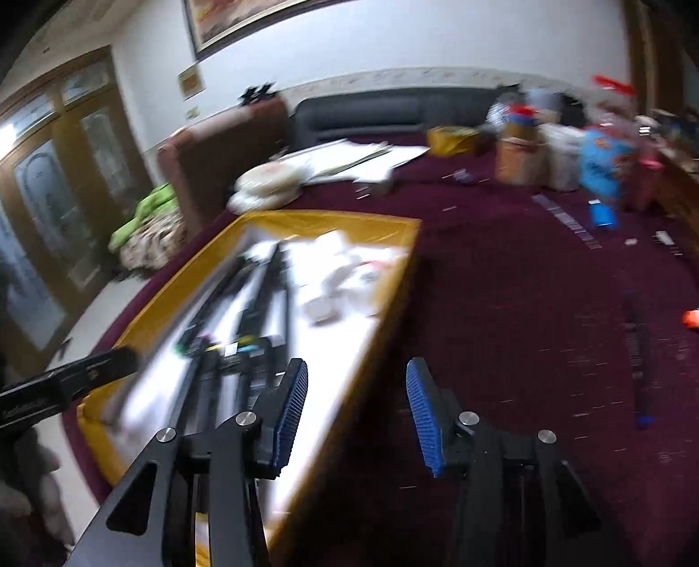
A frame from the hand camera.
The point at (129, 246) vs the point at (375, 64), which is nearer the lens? It looks like the point at (375, 64) is nearer.
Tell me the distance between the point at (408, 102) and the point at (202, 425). The distance is about 154.7 cm.
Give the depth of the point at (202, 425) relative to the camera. Maybe 15.7 cm.
